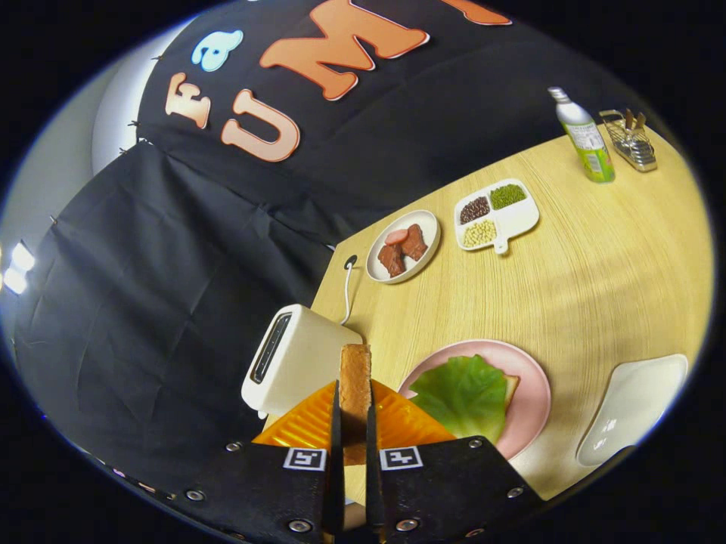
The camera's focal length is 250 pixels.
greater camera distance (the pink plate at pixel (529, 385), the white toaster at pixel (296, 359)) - The white toaster.
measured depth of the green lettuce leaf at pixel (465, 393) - 233 mm.
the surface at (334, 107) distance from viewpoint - 549 mm.
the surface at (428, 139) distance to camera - 569 mm.
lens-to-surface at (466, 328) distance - 323 mm.
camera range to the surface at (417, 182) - 736 mm.
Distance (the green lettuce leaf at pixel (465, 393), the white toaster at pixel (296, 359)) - 248 mm.
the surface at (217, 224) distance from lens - 990 mm.
